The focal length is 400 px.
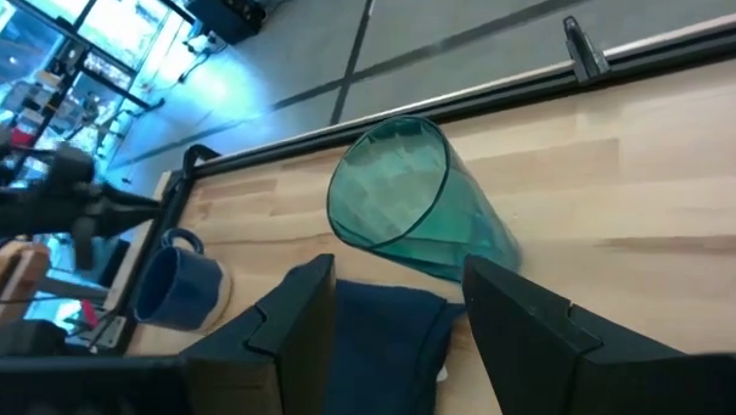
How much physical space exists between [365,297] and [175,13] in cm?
497.2

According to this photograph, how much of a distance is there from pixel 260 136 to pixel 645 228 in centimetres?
246.8

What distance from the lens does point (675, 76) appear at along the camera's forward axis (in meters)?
0.318

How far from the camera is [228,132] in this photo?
287.4cm

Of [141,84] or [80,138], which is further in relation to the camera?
[141,84]

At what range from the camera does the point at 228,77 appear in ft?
10.963

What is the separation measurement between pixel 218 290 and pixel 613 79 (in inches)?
20.07

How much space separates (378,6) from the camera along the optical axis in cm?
237.0

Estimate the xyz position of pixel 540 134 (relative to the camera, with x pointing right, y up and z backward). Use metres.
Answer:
(0.163, 0.069, -0.370)

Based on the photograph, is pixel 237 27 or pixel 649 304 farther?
pixel 237 27

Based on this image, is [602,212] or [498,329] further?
[602,212]

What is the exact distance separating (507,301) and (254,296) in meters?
0.498

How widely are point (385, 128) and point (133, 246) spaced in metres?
0.772

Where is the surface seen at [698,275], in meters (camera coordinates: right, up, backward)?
(0.220, -0.045, -0.259)

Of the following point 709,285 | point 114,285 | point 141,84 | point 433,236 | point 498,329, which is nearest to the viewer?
point 498,329

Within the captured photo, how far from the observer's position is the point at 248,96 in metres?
2.923

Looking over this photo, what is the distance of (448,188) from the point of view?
0.717ft

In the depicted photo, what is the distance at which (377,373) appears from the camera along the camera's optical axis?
34.8 cm

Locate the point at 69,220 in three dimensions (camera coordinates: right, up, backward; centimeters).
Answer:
(-34.6, -1.6, -45.7)

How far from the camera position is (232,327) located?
0.066 meters

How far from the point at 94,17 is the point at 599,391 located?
16.336 feet

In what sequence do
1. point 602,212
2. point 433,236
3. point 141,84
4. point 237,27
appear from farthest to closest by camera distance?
point 141,84 → point 237,27 → point 602,212 → point 433,236

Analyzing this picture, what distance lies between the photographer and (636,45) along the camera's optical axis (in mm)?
337
